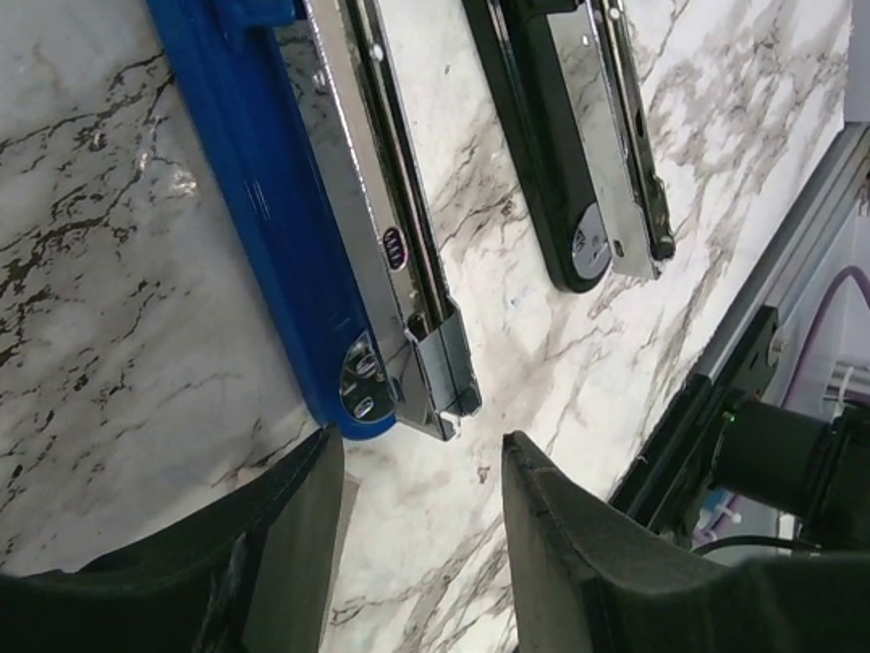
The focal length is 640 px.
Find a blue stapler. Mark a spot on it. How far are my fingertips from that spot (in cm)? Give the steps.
Where the fingertips would meet: pixel (420, 441), depth ≈ 14.9 cm
Blue stapler: pixel (275, 47), depth ≈ 11.5 cm
Forward = object depth − fingertip depth = 11.5 − 14.9 = -3.4 cm
Right of the fingertips ≈ -2.5 cm
Down from the fingertips ≈ -7.6 cm
Total distance = √(forward² + right² + down²) = √((-3.4)² + (-2.5)² + (-7.6)²) = 8.7 cm
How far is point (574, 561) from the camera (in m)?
0.071
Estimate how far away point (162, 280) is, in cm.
12.8
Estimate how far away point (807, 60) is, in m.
0.378
